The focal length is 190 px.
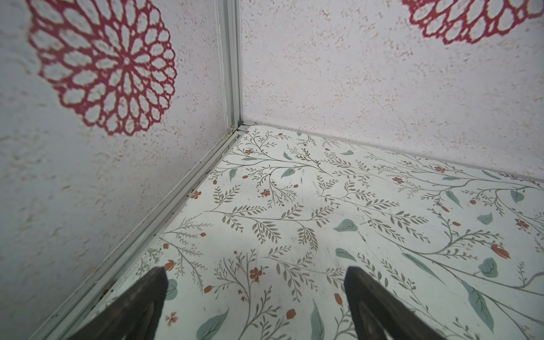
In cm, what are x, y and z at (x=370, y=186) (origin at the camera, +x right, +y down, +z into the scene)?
(18.3, 2.8, 30.3)

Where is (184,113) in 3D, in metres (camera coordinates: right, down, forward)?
(-0.131, -0.094, 0.348)

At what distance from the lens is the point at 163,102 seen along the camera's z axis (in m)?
0.302

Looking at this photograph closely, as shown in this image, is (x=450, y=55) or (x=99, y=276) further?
(x=450, y=55)

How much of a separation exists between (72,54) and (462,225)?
1.609 feet

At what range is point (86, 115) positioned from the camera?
21.0 cm

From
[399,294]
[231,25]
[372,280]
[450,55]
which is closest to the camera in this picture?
[372,280]

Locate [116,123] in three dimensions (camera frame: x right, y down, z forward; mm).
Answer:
(-177, -53, 241)

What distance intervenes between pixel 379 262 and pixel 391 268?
0.011m

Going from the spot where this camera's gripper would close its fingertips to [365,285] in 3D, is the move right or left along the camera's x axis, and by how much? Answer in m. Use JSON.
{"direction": "right", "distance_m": 0.047}

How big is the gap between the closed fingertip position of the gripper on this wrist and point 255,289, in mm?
121

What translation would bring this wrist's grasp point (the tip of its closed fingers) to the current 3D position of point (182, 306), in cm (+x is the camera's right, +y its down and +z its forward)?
(-7.0, 7.4, 9.0)

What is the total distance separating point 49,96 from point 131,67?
0.094m

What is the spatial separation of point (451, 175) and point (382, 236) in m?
0.203

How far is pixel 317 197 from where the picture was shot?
11.31 inches

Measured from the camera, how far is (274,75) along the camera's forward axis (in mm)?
431

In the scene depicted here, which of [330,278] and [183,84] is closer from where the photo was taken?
[330,278]

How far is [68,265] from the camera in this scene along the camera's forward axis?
0.223m

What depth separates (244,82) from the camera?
1.529ft

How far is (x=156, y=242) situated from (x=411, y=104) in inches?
19.01

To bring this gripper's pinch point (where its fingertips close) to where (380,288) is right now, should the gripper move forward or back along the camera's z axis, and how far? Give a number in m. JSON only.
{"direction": "back", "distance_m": 0.020}

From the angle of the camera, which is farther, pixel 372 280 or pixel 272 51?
pixel 272 51

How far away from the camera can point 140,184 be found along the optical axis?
29.3 cm

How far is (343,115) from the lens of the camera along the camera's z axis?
419 mm

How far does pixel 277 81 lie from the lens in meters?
0.435

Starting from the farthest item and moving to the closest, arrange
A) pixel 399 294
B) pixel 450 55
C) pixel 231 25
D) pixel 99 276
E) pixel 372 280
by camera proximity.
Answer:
pixel 231 25 > pixel 450 55 > pixel 99 276 > pixel 399 294 > pixel 372 280

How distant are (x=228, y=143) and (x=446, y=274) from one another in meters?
0.387
